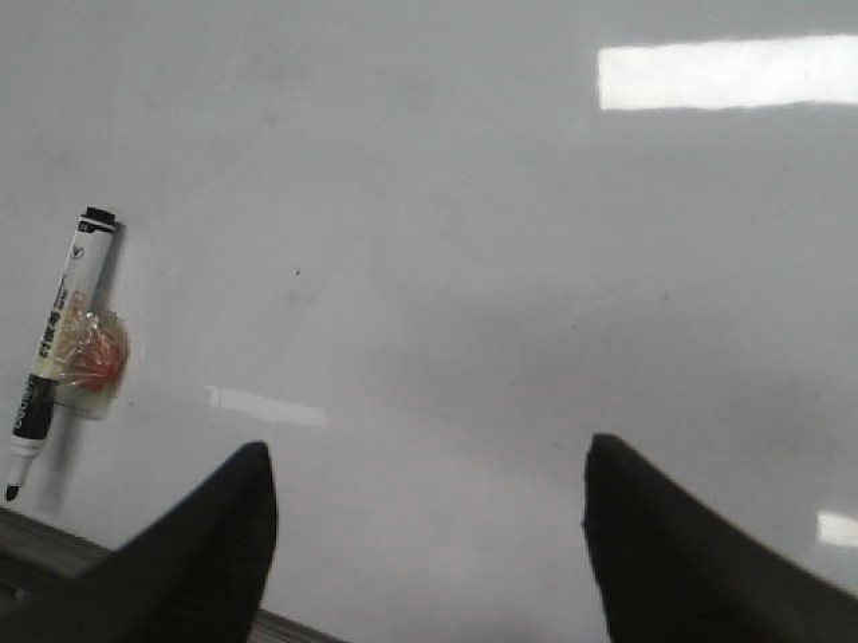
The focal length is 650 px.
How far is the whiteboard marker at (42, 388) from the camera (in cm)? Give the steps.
Actual size ~ 14.9 cm
Opposite edges: (6, 500), (101, 211)
Size in pixels = sqrt((101 - 6)**2 + (500 - 211)**2) = 304 px
Distance = focal length * actual size / size in pixels = 650 * 14.9 / 304 = 31.9 cm
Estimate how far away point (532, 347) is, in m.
0.249
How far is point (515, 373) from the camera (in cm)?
25.1
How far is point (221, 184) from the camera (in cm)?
30.7
